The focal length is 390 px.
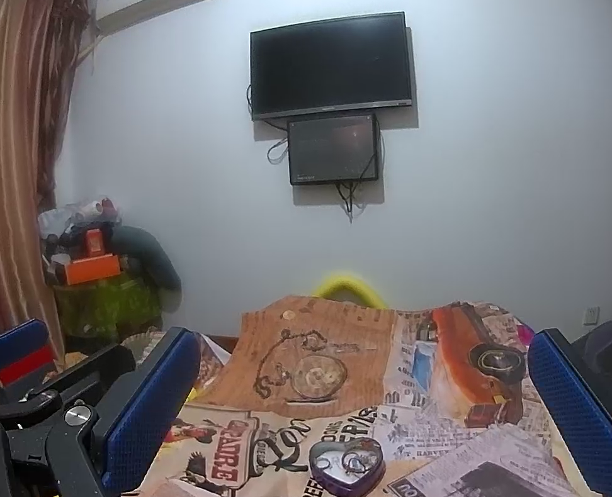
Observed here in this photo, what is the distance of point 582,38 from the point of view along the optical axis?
4.141 ft

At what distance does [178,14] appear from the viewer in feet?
5.857

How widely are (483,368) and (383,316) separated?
0.362 metres

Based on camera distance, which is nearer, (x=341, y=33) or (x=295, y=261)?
(x=341, y=33)

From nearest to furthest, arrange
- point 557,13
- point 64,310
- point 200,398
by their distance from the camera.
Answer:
point 200,398
point 557,13
point 64,310

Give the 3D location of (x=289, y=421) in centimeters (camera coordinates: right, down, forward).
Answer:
(-4.0, 34.8, 73.2)

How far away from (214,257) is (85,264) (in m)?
0.656

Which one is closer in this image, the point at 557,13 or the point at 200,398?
the point at 200,398

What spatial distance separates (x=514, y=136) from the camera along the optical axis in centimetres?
145.5

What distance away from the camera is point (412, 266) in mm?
1685

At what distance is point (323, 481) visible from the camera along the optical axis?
44.6 cm

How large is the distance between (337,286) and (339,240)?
21.8 centimetres

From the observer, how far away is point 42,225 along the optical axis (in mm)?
1760

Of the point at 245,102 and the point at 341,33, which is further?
the point at 245,102

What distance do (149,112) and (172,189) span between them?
45.3cm

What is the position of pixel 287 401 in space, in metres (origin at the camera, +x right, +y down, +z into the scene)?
(-0.047, 0.329, 0.793)

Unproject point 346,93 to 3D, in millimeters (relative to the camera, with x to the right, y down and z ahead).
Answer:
(161, -656, 1552)

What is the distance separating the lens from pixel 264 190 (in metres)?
1.807

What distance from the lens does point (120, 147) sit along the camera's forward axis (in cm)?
200.2

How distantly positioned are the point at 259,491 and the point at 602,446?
49.0 centimetres

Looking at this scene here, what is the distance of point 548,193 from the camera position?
145.5 cm

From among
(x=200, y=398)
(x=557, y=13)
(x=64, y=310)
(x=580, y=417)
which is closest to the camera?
(x=580, y=417)

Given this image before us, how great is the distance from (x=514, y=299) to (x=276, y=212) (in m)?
1.177
